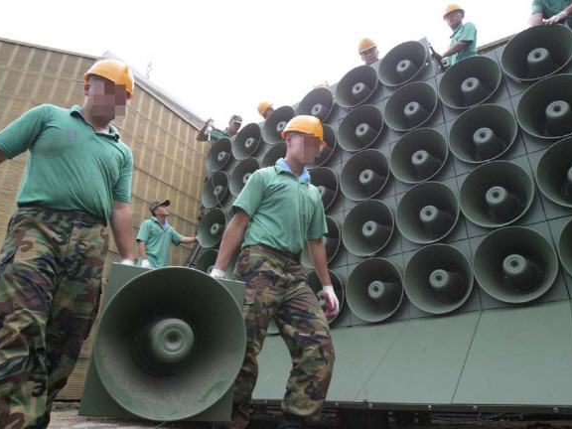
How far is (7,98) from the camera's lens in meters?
5.85

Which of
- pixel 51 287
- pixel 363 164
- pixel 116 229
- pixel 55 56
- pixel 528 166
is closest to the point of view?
pixel 51 287

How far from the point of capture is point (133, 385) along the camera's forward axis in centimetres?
174

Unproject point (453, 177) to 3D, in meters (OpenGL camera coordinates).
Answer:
(1.65, 0.37, -4.33)

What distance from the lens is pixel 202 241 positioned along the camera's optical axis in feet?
21.3

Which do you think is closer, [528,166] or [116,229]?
[116,229]

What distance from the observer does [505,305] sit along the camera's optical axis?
348 centimetres

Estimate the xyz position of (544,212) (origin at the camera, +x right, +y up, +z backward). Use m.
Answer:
(2.13, 0.02, -3.64)

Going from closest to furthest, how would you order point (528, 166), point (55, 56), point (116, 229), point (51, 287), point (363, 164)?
point (51, 287) < point (116, 229) < point (528, 166) < point (363, 164) < point (55, 56)

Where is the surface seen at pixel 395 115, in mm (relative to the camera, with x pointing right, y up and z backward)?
(1287, 1160, -5144)

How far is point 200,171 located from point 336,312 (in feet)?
18.3

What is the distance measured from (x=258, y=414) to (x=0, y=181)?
14.1 ft

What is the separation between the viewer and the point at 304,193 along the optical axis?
2742 millimetres

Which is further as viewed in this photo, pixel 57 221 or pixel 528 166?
pixel 528 166

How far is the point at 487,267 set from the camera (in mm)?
3746

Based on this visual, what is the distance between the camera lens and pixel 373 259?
446 centimetres

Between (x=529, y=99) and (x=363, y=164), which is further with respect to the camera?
(x=363, y=164)

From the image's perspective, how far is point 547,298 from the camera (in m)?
3.33

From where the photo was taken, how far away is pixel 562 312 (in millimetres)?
3133

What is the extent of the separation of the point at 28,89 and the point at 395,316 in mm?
5676

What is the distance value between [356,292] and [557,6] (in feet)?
11.9

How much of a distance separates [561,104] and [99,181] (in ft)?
12.4

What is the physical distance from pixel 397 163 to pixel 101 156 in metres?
3.44
